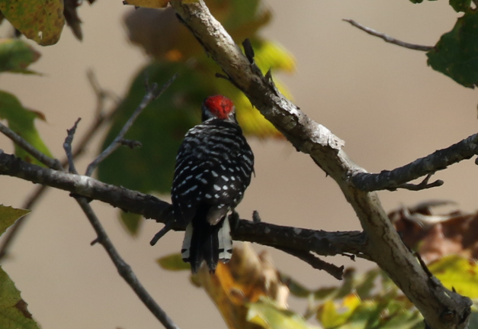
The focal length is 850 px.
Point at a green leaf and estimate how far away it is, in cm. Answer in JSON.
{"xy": [155, 128], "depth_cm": 87.3}
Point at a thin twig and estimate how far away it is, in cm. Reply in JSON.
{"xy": [129, 123], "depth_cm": 77.8}
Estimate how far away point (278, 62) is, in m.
0.88
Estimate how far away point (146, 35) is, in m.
0.89
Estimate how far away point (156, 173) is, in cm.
89.4
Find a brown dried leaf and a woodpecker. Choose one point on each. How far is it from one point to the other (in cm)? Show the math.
Brown dried leaf: pixel (161, 34), depth ≈ 87.3 cm
Woodpecker: pixel (210, 183), depth ≈ 80.1 cm
Offset across the image ≈ 16.0 cm
Depth offset = 87.3 - 80.1 = 7.2 cm
Straight-line distance = sqrt(offset across the image^2 + depth offset^2) = sqrt(16.0^2 + 7.2^2) = 17.5 cm
